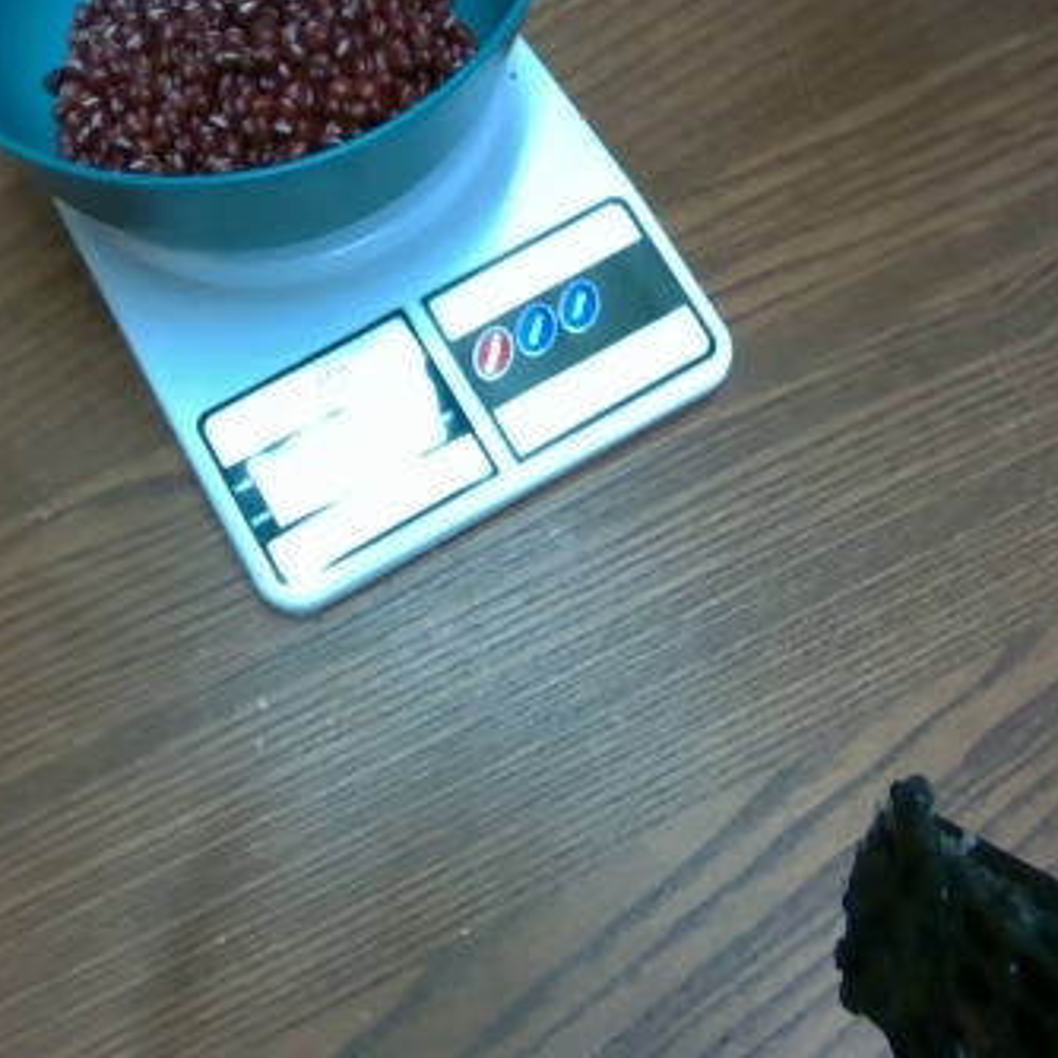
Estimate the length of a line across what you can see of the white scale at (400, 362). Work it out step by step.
Actual size ≈ 15.1 cm
Edge pixels: (168, 420), (624, 178)
Apparent size = √((624 - 168)² + (420 - 178)²) = 516 px
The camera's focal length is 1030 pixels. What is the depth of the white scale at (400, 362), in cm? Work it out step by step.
Distance = focal length × actual size / apparent size = 1030 × 15.1 / 516 = 30.1 cm
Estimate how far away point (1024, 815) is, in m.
0.265
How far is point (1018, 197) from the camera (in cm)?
31.8
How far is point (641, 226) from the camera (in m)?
0.301
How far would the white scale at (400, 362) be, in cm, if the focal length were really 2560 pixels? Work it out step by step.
Distance = focal length × actual size / apparent size = 2560 × 15.1 / 516 = 74.9 cm
